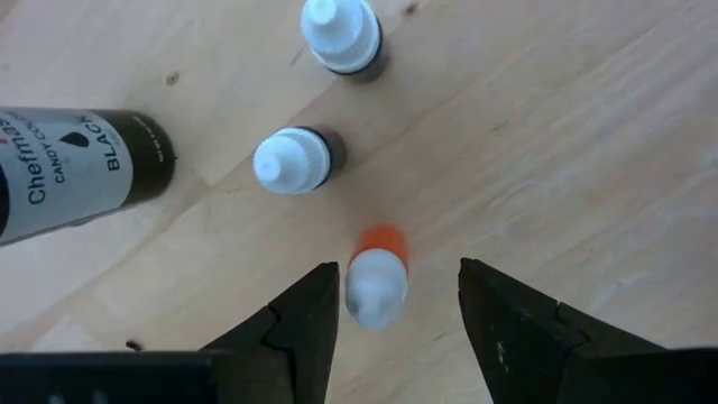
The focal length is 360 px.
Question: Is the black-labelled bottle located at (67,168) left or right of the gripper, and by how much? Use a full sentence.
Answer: To be in line with the black-labelled bottle located at (67,168), the fingertips should slide 8.5 cm left.

